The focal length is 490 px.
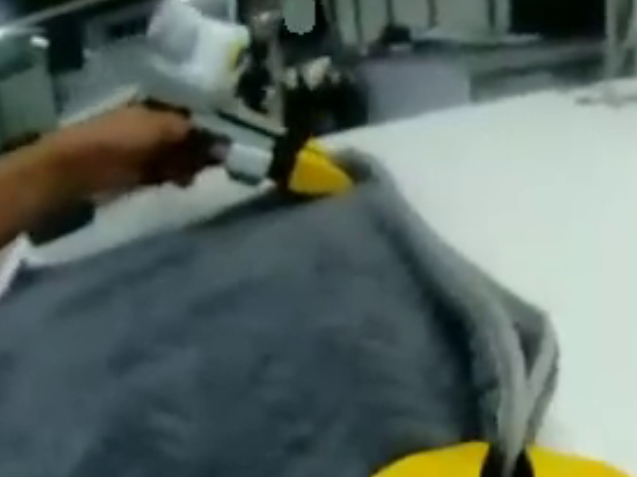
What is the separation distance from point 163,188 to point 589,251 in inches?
20.39

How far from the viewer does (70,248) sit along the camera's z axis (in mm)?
489

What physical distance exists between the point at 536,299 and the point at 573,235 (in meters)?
0.084

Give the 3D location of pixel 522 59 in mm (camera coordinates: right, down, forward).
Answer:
(935, -874, 2095)

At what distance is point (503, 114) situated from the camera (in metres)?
0.650

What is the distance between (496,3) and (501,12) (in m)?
0.105

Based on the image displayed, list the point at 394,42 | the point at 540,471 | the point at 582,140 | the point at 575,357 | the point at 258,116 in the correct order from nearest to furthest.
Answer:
the point at 540,471 → the point at 575,357 → the point at 258,116 → the point at 582,140 → the point at 394,42

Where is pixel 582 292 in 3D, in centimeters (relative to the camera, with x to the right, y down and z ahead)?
(13.6, 3.0, 22.9)

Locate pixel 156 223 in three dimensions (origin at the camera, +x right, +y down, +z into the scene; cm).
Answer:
(-17.1, -1.4, 49.2)

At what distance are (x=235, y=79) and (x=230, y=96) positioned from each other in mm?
13

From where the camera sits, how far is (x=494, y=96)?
212.9 centimetres

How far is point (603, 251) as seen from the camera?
260 mm

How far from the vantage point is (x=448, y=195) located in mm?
399

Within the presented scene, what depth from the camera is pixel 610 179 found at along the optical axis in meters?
0.361

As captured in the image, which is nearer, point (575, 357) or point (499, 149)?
point (575, 357)

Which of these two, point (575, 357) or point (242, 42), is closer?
point (575, 357)

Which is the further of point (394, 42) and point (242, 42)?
point (394, 42)

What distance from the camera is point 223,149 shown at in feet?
1.190

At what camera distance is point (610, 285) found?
0.743ft

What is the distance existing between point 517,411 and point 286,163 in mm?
283

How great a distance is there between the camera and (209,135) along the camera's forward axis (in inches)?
14.17

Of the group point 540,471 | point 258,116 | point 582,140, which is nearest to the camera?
point 540,471

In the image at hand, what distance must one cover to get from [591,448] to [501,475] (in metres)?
0.071
